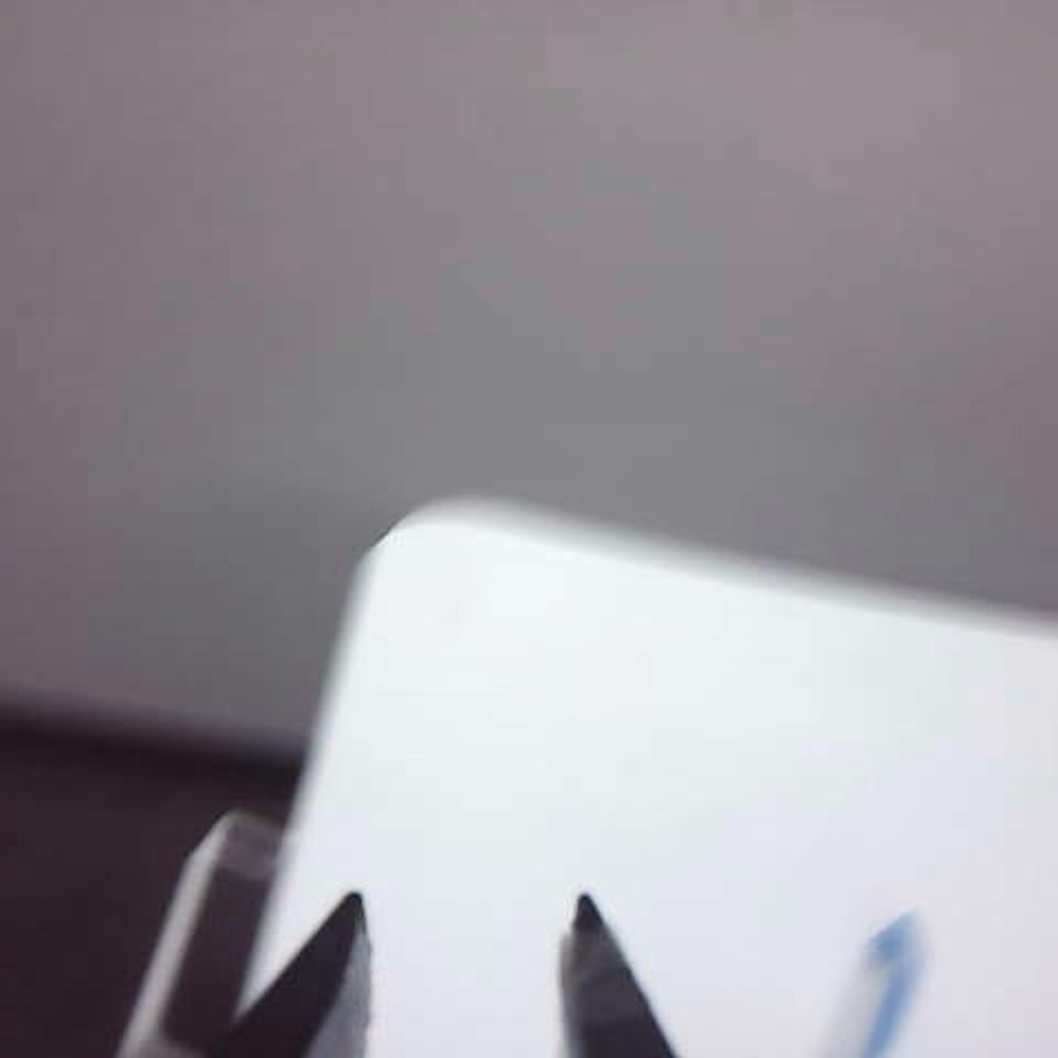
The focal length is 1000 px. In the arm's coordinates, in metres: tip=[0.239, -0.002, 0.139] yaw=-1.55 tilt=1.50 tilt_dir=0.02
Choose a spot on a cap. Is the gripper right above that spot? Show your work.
Cap: at (891, 966)
Where the gripper would land: below the picture
Offset right in the picture ~ 0.139 m
Offset up in the picture ~ 0.137 m
Picture right, in the arm's axes = (cos(yaw), sin(yaw)) = (cos(-1.55), sin(-1.55)) = (0.021, -1.000)
Picture up, in the arm's axes = (-sin(yaw), cos(yaw)) = (1.000, 0.021)
Move = offset right * picture right + offset up * picture up = 0.139 * (0.021, -1.000) + 0.137 * (1.000, 0.021) = (0.140, -0.136) m
New position = tip + move = (0.239, -0.002) + (0.140, -0.136) = (0.379, -0.138) m
Length of the move = sqrt(0.140**2 + (-0.136)**2) = 0.195 m
Lined up (within 0.02 m)? 0.195 >= 0.02, so no
